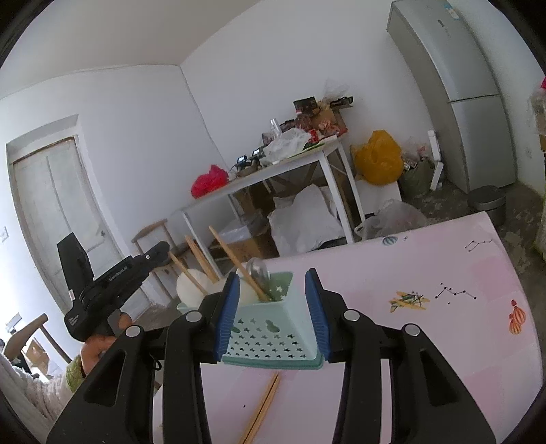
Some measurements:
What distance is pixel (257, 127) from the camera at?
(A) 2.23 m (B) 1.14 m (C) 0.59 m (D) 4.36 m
A
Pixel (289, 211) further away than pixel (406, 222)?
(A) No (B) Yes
B
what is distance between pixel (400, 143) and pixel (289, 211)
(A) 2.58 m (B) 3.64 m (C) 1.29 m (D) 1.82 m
C
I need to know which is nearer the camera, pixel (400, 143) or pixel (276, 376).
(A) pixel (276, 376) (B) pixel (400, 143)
A
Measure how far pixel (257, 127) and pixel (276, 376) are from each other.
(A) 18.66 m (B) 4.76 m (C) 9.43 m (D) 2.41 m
D
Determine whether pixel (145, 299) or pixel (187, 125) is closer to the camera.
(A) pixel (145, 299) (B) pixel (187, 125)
A
